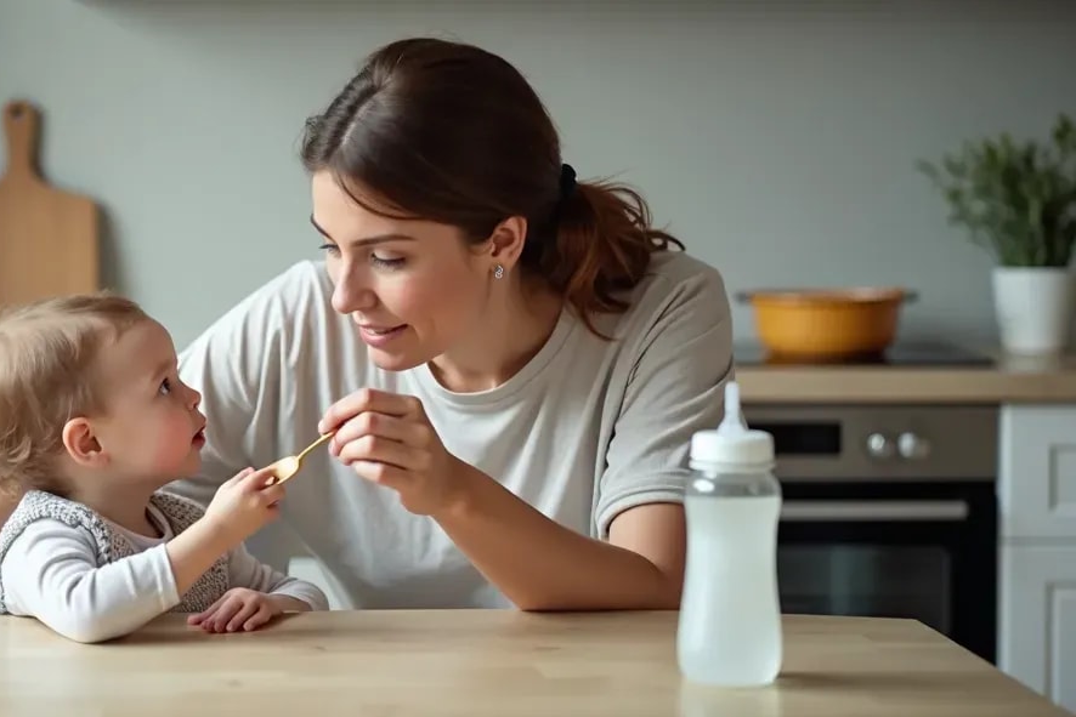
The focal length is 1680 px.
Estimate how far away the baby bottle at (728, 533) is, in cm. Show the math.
Opposite edges: (730, 381), (728, 686)
Real span ~ 21.3 cm
Span in pixels = sqrt((730 - 728)**2 + (686 - 381)**2) = 305 px
Distance from the camera = focal length * real span / span in pixels = 1680 * 21.3 / 305 = 117.3 cm
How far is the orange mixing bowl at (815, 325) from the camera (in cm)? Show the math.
Opposite edges: (737, 297), (916, 295)
Real span ~ 30.8 cm
Span in pixels = sqrt((916 - 737)**2 + (297 - 295)**2) = 179 px
Distance from the camera = focal length * real span / span in pixels = 1680 * 30.8 / 179 = 289.1 cm
